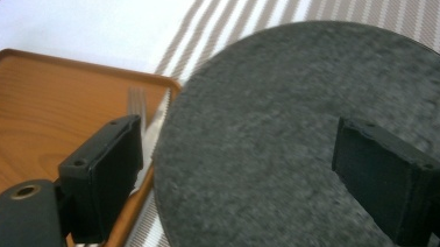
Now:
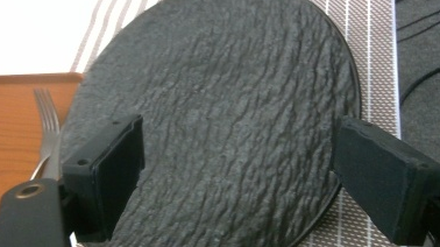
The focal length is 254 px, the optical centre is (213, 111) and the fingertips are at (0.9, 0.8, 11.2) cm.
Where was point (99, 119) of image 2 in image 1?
[194, 131]
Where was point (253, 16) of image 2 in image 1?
[377, 64]
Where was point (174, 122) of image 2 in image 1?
[278, 154]
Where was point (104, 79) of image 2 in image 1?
[202, 92]
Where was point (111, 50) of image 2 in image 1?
[213, 65]
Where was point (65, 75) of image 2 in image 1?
[154, 76]
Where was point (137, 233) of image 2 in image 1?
out of view
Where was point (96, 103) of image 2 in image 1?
[192, 114]
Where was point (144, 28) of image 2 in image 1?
[251, 50]
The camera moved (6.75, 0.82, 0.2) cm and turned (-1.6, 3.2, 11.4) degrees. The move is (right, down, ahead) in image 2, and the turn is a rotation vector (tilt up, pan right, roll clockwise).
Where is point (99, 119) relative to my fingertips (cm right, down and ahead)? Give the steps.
Same point in image 1: (194, 131)
Lens distortion: small
With the camera's turn undone = (194, 131) rotated by (1.6, -3.2, -11.4) degrees = (183, 129)
Shift in x = 183 − 99 = 84 px
Pixels from centre = 183 − 213 = -30 px
Depth = (focal length × move right − pixels from centre × move ahead) / shift = (254 × 6.75 − (-30) × 0.2) / 84 = (1714.5 − (-6)) / 84 = 1720.5 / 84 = 20.5 cm
Right of the camera = (x − centre x) × depth / focal length = (99 − 213) × 20.5 / 254 = -9.2 cm
Down from the camera = (y − centre y) × depth / focal length = (119 − 111) × 20.5 / 254 = 0.6 cm
From the fingertips = (right, down, depth) − fingertips = (-9.2, 0.6, 20.5) − (0.9, 0.8, 11.2) = (-10.1, -0.2, 9.3) cm
Between the fingers? no
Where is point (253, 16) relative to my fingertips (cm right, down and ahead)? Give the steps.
Same point in image 1: (377, 64)
Lens distortion: small
With the camera's turn undone = (377, 64) rotated by (1.6, -3.2, -11.4) degrees = (346, 29)
Shift in x = 346 − 253 = 93 px
Pixels from centre = 346 − 213 = 133 px
Depth = (focal length × move right − pixels from centre × move ahead) / shift = (254 × 6.75 − 133 × 0.2) / 93 = (1714.5 − 26.6) / 93 = 1687.9 / 93 = 18.1 cm
Right of the camera = (x − centre x) × depth / focal length = (253 − 213) × 18.1 / 254 = 2.9 cm
Down from the camera = (y − centre y) × depth / focal length = (16 − 111) × 18.1 / 254 = -6.8 cm
From the fingertips = (right, down, depth) − fingertips = (2.9, -6.8, 18.1) − (0.9, 0.8, 11.2) = (2.0, -7.6, 6.9) cm
Between the fingers? no
